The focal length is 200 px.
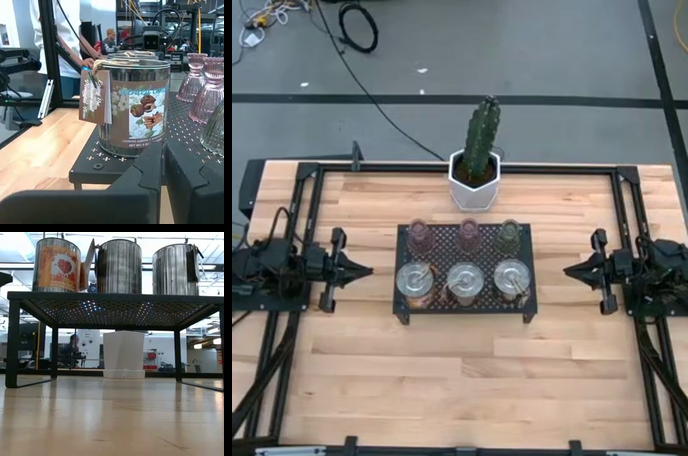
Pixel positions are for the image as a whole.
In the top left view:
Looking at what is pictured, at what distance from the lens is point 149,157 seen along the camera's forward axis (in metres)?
0.079

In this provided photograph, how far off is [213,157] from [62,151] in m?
0.377

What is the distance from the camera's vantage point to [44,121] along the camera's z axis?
0.696m

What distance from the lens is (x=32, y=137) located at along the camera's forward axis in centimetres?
58.2

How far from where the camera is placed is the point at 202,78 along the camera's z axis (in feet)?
1.256

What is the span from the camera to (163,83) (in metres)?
0.190

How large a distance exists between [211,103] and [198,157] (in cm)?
11.0

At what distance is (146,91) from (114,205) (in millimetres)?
154

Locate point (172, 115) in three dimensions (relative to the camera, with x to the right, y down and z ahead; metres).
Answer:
(0.099, 0.006, 0.320)

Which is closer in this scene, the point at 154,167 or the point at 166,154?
the point at 154,167

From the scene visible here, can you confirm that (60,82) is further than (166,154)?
Yes

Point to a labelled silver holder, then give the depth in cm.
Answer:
(133, 112), 18.7 cm

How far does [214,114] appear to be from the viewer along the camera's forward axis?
0.212 meters

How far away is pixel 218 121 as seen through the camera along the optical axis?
8.01 inches

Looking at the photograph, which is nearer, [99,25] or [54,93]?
[54,93]

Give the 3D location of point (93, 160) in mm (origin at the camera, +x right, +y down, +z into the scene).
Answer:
(-18, 47, 204)

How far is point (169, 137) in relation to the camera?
0.247 meters

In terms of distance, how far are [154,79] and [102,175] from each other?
98 millimetres
